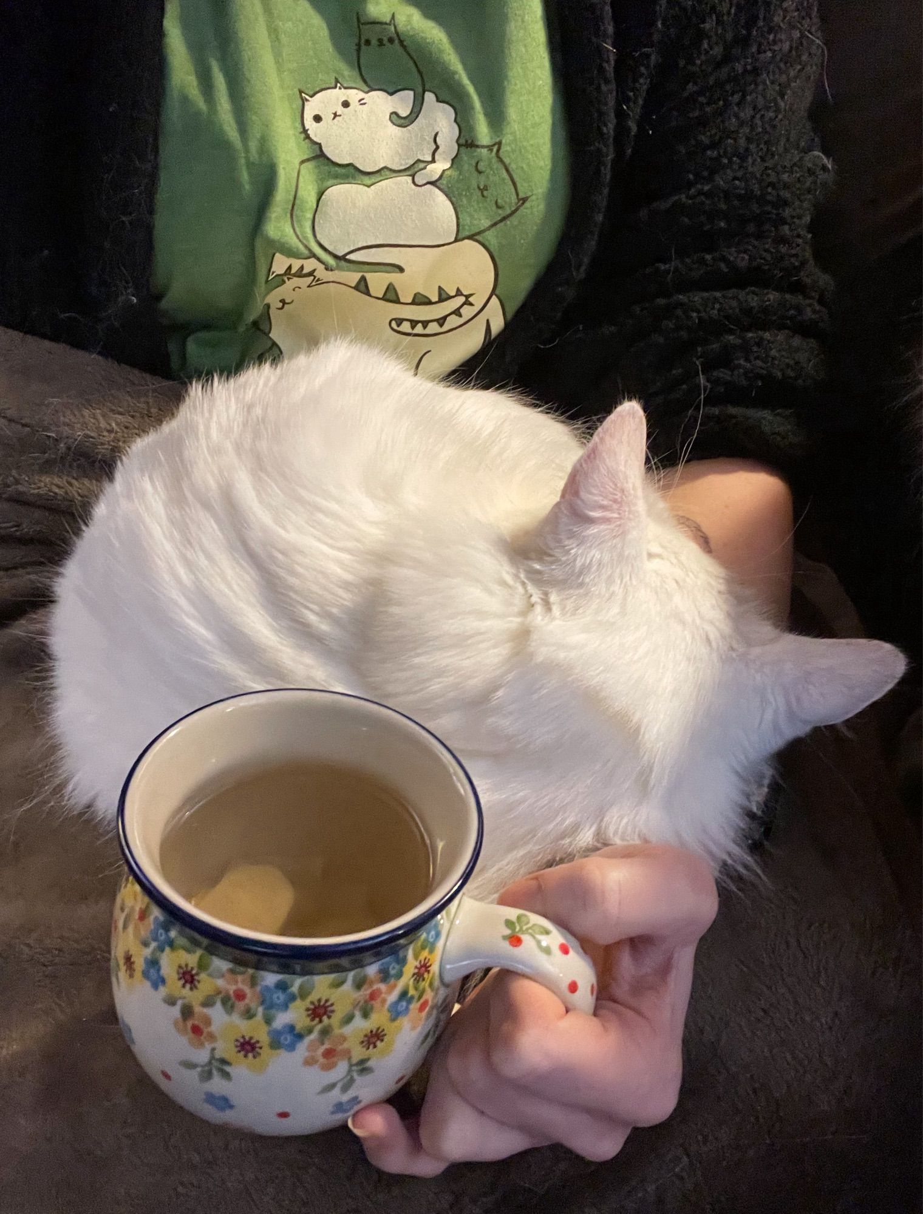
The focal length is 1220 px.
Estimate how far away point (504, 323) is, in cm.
54.0
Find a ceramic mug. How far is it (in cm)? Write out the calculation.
Pixel: (294, 987)
Opposite edges: (221, 1122), (399, 714)
Size in the image = √((399 − 221)² + (1122 − 714)²) = 445 px
Physical size ≈ 11.3 cm
Distance = focal length × physical size / size in the image = 1220 × 11.3 / 445 = 31.0 cm
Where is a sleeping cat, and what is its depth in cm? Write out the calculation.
Pixel: (439, 602)
Opposite edges: (93, 517), (852, 711)
Size in the image = √((852 − 93)² + (711 − 517)²) = 783 px
Physical size ≈ 24.8 cm
Distance = focal length × physical size / size in the image = 1220 × 24.8 / 783 = 38.6 cm
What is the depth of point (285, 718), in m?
0.337
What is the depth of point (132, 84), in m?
0.452
